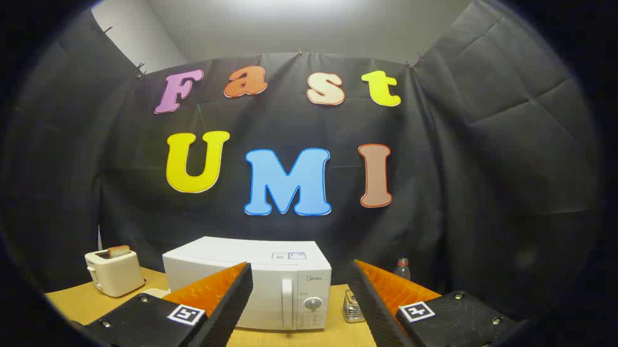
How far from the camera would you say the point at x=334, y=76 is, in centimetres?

93.0 centimetres

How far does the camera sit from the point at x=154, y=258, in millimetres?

643 millimetres

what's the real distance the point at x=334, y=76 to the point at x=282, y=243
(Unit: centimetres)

90.9 centimetres

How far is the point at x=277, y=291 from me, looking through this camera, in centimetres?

36.0 centimetres

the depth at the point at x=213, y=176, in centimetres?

77.8 centimetres

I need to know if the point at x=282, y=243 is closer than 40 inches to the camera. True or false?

true

